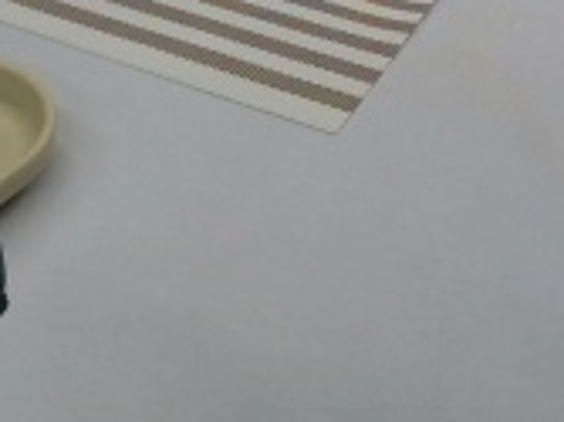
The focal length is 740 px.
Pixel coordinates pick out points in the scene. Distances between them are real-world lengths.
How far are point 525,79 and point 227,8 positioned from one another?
0.399ft

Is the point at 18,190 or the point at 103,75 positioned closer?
the point at 18,190

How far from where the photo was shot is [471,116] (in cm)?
25.1

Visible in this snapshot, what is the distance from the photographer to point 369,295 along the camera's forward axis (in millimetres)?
182

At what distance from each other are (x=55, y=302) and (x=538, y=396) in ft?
0.363

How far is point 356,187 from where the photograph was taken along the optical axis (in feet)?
0.705

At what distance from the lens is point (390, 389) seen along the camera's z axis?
16.1 centimetres

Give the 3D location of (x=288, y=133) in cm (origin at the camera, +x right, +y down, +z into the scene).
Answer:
(0.2, -2.5, 23.3)

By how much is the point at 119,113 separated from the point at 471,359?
132 millimetres

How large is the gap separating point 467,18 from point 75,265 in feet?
0.686

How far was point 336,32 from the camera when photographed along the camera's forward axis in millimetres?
289

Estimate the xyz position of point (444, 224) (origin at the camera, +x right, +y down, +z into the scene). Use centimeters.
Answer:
(4.6, 0.4, 20.5)

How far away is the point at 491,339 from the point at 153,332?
0.257 ft

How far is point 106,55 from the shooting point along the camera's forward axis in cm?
25.8

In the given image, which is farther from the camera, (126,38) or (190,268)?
(126,38)

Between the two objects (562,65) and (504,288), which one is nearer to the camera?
(504,288)

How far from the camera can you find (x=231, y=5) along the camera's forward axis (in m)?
0.299

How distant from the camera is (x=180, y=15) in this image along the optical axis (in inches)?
11.34

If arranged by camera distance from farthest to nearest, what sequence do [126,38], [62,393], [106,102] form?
1. [126,38]
2. [106,102]
3. [62,393]

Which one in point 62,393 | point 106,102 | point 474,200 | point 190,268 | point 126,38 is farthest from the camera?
point 126,38

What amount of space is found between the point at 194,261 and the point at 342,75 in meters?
0.108

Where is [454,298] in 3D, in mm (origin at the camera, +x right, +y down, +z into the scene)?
(43, 22, 184)

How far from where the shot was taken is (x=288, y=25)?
0.953 feet
